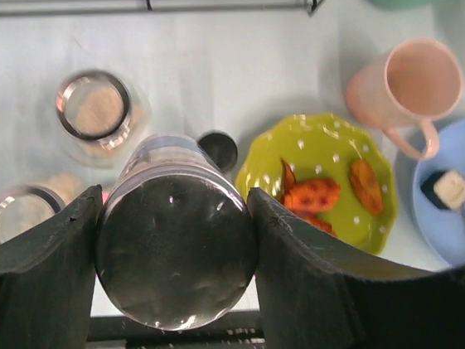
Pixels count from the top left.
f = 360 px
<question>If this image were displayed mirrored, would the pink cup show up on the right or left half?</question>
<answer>left</answer>
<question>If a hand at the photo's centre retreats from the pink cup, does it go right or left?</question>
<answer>left</answer>
